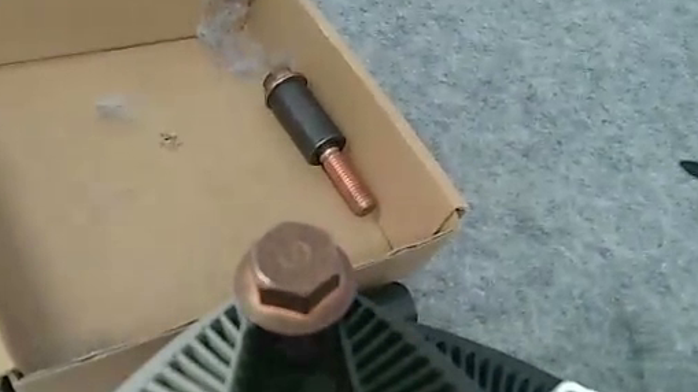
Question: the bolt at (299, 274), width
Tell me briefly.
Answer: The bolt at (299, 274) measures 2.1 cm across.

